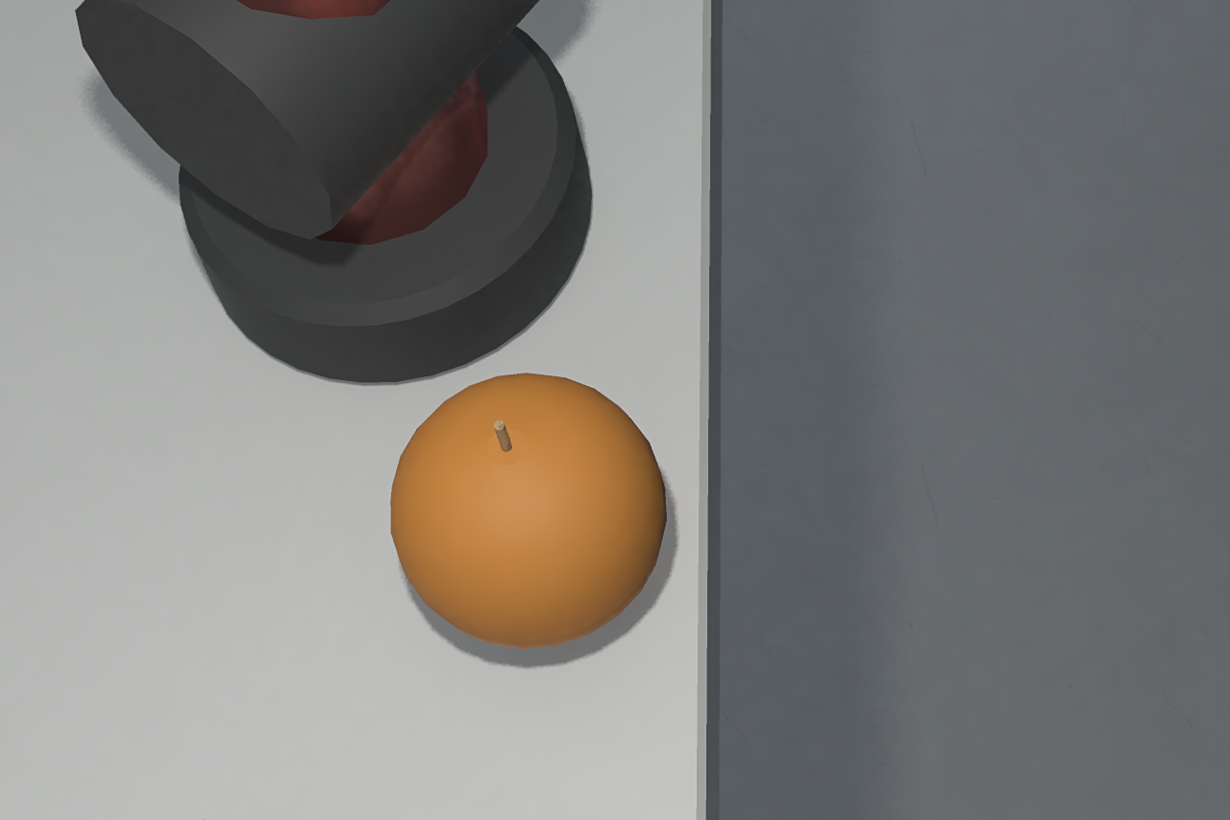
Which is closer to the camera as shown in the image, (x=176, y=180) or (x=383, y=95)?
(x=383, y=95)

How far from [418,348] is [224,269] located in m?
0.052

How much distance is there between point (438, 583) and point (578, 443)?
0.046 m

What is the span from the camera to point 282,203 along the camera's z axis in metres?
0.789

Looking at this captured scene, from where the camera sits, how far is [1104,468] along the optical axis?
5.990 ft

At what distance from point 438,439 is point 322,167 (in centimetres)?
6.8

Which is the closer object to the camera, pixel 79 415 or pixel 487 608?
pixel 487 608

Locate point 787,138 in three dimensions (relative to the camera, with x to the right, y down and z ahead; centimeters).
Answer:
(10.1, -15.8, 196.6)

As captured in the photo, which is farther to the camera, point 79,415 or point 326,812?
point 79,415

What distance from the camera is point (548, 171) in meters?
0.835

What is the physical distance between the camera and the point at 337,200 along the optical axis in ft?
2.530

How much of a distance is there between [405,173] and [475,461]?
0.274ft

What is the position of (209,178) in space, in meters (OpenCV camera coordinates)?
(-0.097, -0.056, 0.809)

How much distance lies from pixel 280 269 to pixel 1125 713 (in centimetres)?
100.2

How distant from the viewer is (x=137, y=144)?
90.1 centimetres

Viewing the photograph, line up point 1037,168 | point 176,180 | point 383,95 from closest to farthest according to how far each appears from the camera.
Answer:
1. point 383,95
2. point 176,180
3. point 1037,168

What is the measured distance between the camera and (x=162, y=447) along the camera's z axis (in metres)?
0.851

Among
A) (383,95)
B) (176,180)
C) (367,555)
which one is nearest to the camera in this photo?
(383,95)

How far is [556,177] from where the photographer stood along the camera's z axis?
2.740ft

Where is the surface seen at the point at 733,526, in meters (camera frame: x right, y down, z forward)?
(0.065, 0.064, 1.840)

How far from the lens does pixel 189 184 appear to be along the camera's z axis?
849 millimetres

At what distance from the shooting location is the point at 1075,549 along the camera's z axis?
1.803 meters

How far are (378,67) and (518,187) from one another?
0.267 feet
